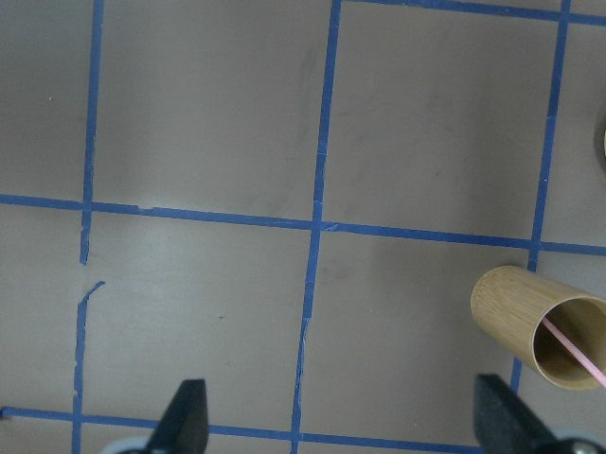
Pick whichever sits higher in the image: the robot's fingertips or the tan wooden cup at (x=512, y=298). the tan wooden cup at (x=512, y=298)
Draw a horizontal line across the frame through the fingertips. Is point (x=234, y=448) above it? nope
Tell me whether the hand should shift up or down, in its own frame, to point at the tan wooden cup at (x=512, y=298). down
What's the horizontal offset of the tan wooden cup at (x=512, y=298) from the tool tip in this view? right 178 mm
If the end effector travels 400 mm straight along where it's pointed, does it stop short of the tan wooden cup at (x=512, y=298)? nope
